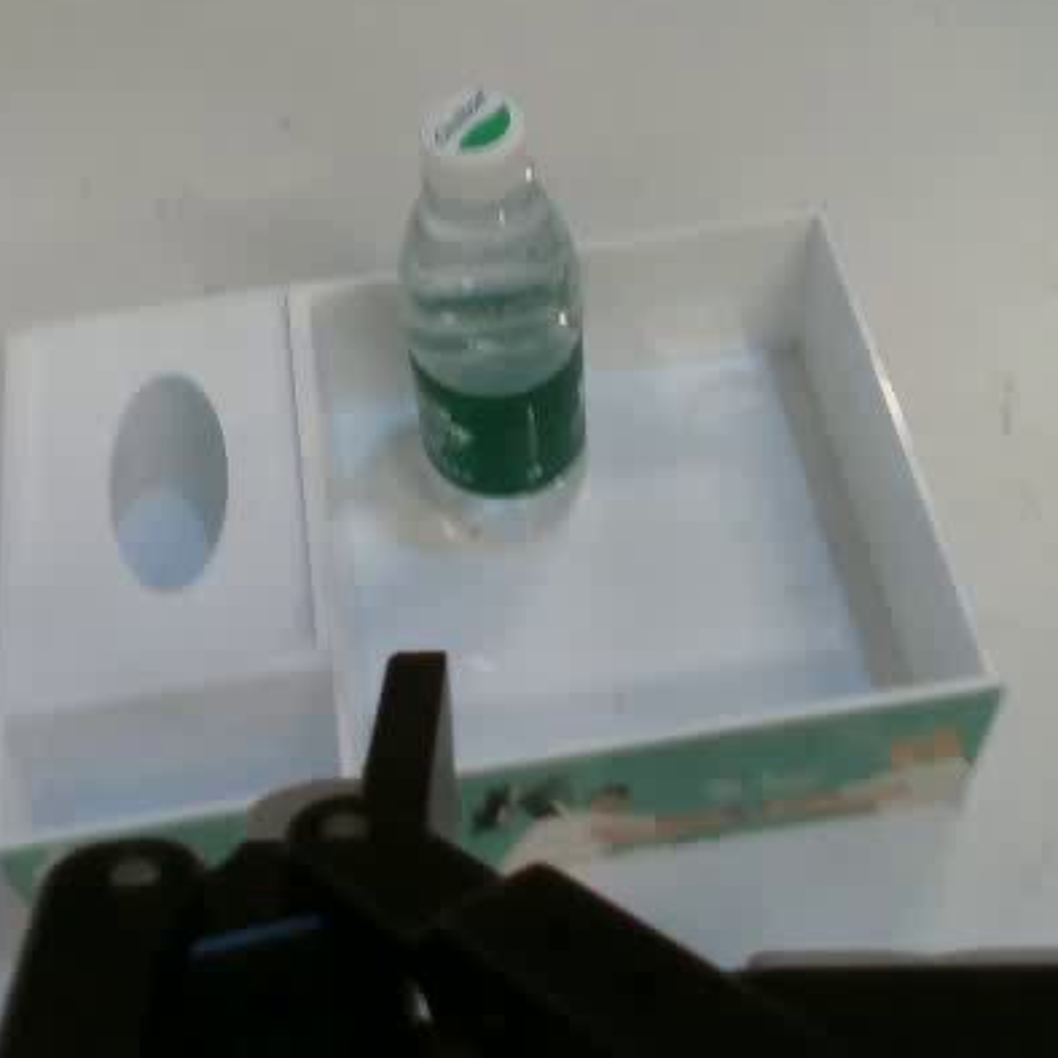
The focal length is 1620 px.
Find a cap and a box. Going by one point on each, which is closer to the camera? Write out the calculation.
Cap: at (471, 138), depth ~ 46.6 cm
Box: at (729, 643), depth ~ 57.8 cm
Depths: 46.6 < 57.8
Closer to the camera: cap
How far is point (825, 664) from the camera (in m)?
0.571
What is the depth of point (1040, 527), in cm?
60.1
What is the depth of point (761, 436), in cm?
63.0
